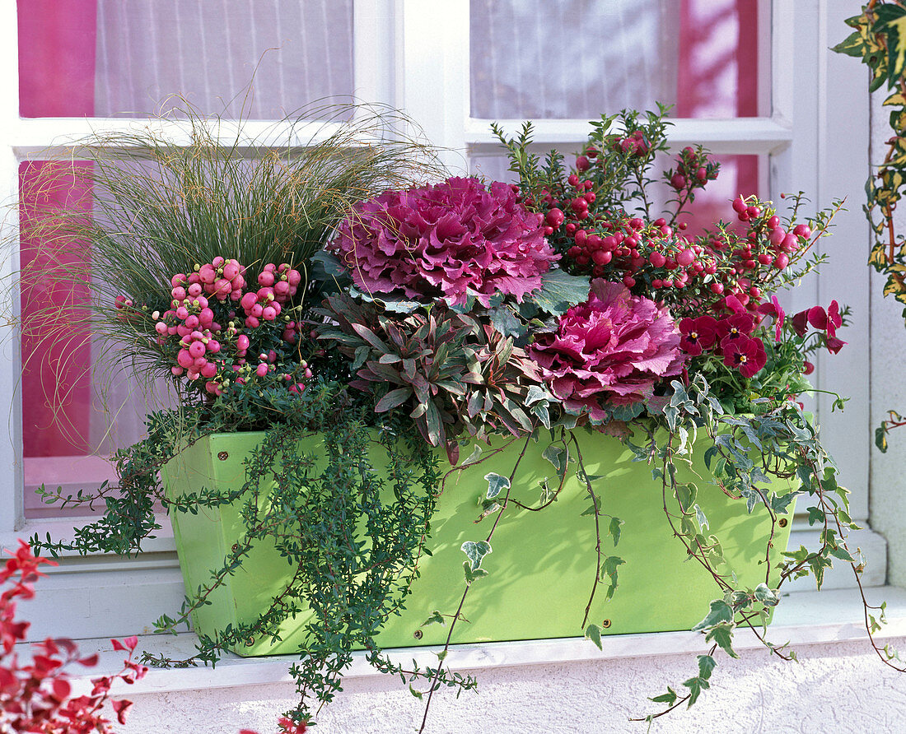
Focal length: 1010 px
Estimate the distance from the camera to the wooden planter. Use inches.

36 inches.

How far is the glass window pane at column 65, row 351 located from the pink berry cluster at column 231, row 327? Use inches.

12 inches.

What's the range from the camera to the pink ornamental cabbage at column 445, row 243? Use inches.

35 inches.

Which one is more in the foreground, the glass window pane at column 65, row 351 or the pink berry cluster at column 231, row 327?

The pink berry cluster.

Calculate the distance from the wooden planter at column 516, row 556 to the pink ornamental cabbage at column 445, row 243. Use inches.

12 inches.

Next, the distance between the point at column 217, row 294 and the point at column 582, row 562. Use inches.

16 inches.

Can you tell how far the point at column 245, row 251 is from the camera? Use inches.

37 inches.

